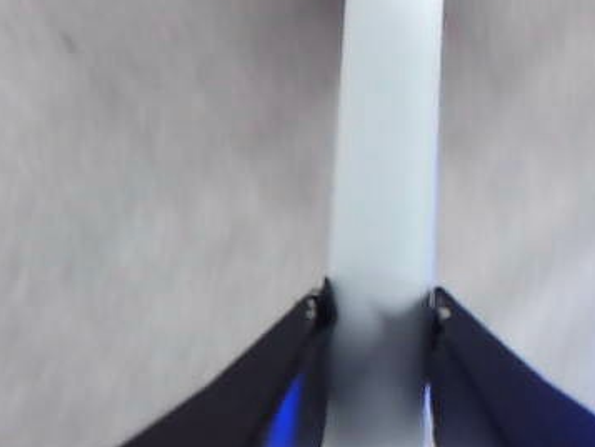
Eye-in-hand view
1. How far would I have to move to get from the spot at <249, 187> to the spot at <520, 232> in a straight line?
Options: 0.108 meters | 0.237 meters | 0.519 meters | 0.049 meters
0.108 meters
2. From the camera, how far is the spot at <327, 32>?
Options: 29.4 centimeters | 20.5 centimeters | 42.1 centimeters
29.4 centimeters
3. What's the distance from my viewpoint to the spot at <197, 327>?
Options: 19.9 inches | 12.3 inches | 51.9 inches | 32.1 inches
12.3 inches
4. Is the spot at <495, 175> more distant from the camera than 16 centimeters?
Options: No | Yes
Yes
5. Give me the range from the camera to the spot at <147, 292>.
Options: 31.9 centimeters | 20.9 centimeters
31.9 centimeters
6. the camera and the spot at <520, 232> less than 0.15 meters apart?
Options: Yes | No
No
